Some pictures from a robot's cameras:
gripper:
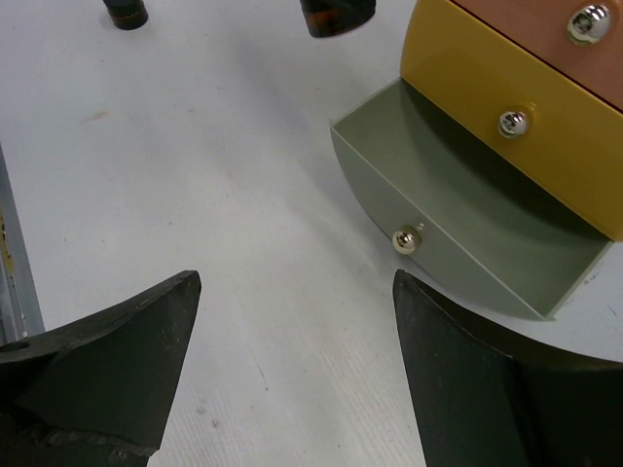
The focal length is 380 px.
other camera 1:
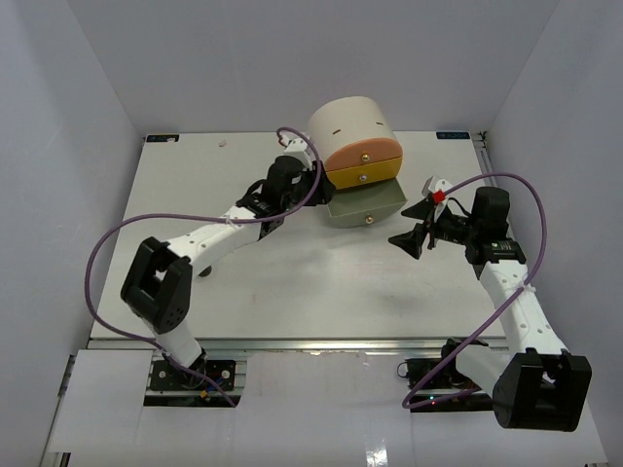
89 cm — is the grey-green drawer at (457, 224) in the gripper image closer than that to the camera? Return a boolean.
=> true
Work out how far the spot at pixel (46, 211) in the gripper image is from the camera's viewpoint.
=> That's 38 cm.
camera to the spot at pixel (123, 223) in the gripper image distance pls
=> That's 38 cm.
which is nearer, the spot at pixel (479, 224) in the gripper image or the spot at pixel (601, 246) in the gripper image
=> Should be the spot at pixel (601, 246) in the gripper image.
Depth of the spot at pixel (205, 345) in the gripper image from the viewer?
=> 33 cm, roughly.
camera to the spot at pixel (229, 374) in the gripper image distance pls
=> 32 cm from the camera.
